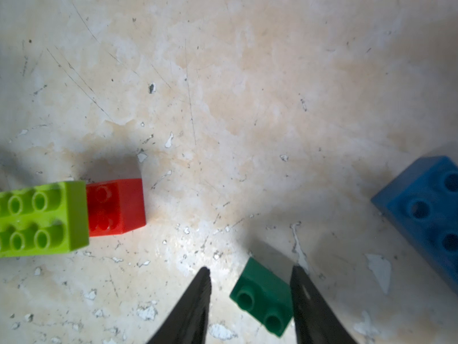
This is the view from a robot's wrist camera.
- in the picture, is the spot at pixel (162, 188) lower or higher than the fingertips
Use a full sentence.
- The spot at pixel (162, 188) is higher in the picture.
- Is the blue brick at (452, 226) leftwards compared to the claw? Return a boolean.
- False
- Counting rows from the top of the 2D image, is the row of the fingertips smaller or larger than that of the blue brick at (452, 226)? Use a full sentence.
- The row number is larger for the fingertips.
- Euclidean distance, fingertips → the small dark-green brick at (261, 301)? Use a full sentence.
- The gap from the gripper tips to the small dark-green brick at (261, 301) is around 13 millimeters.
